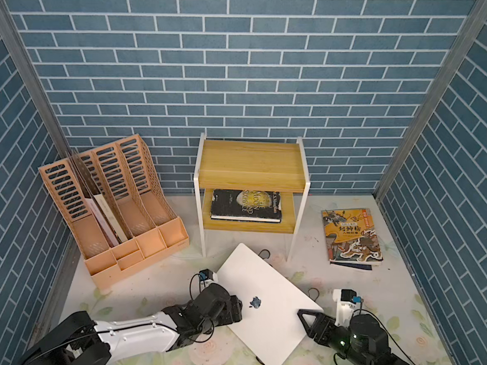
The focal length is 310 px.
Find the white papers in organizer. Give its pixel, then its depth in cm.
(113, 232), 92.7 cm
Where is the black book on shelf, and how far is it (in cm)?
(226, 205), 96.1 cm
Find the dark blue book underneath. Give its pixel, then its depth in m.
(354, 265), 1.022 m
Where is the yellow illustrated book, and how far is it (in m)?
(351, 235), 1.085 m
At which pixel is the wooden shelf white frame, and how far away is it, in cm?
(281, 167), 84.2 cm
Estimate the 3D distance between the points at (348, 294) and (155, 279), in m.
0.581
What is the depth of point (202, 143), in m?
0.870
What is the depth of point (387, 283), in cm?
99.6
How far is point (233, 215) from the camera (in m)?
0.924
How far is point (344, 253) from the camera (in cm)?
103.9
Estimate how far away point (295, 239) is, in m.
0.930
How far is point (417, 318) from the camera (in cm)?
92.4
